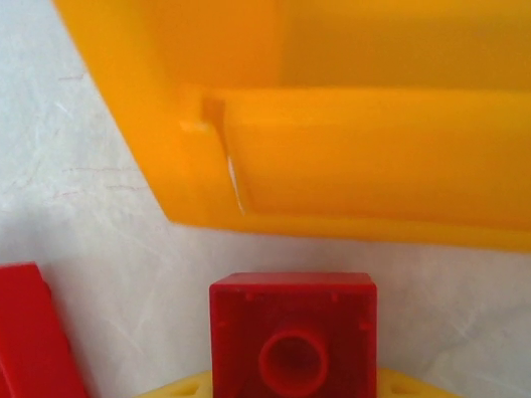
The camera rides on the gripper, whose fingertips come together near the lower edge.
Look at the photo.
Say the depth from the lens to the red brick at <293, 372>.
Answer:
3.1 in.
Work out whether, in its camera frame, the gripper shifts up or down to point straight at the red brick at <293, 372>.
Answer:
Up.
